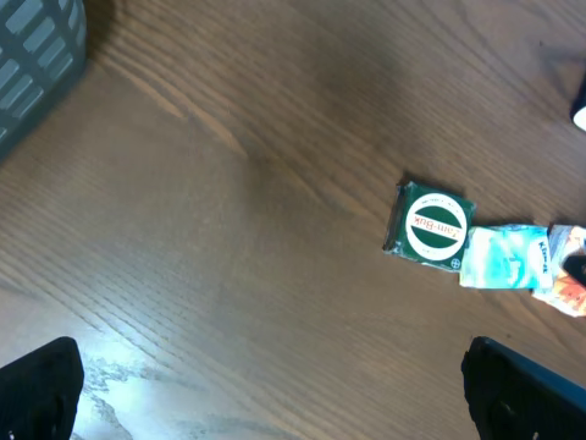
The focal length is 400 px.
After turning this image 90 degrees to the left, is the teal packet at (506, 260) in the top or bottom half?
top
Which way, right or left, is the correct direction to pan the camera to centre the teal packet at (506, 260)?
right
